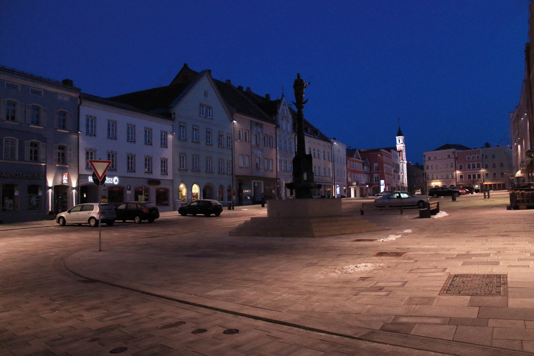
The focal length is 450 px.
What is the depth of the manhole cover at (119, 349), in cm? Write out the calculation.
Opposite edges: (109, 351), (127, 348)
Real size ≈ 19.9 cm
Size in the image = √((127 - 109)² + (351 - 348)²) = 18 px
Depth = focal length · real size / size in the image = 450 · 19.9 / 18 = 497.5 cm
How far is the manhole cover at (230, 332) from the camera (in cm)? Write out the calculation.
Opposite edges: (222, 331), (239, 331)
Real size ≈ 19.3 cm
Size in the image = 239 - 222 = 17 px
Depth = focal length · real size / size in the image = 450 · 19.3 / 17 = 510.9 cm
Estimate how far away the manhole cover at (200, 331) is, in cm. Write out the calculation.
Opposite edges: (191, 331), (207, 330)
Real size ≈ 18.9 cm
Size in the image = √((207 - 191)² + (331 - 330)²) = 16 px
Depth = focal length · real size / size in the image = 450 · 18.9 / 16 = 531.6 cm
